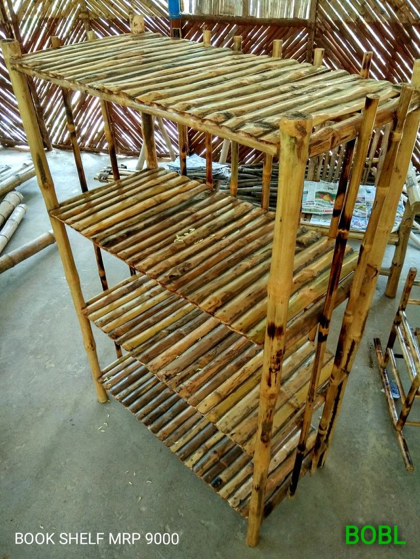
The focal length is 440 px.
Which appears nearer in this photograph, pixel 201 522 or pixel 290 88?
pixel 290 88

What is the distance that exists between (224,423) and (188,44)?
1585 mm

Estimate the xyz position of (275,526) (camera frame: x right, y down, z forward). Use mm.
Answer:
(312, 1178, 2086)

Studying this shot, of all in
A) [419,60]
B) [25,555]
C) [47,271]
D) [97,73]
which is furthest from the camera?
[47,271]

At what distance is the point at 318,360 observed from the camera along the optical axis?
1536mm

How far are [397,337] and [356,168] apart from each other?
1772 mm

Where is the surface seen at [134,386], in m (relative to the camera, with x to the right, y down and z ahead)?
(-0.44, 0.62, 2.54)

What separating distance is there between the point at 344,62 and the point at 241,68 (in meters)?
3.28

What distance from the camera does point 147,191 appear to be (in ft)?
6.61

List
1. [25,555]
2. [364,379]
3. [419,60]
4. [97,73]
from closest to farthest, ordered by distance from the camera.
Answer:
[419,60]
[97,73]
[25,555]
[364,379]

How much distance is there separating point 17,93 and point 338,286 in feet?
4.84

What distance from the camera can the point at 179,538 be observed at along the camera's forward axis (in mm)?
2072

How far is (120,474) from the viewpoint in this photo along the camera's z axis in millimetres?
2320

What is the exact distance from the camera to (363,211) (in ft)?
11.1

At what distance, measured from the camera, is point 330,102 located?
3.82 ft

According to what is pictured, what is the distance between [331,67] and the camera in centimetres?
441

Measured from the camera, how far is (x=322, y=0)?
13.3 ft

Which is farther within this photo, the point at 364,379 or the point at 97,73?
the point at 364,379

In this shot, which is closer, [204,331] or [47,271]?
[204,331]

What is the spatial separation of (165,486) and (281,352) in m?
1.40

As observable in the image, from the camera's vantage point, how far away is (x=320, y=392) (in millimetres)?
1919

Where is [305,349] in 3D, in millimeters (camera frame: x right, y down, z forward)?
(452, 329, 2066)

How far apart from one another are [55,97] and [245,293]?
5.03 m
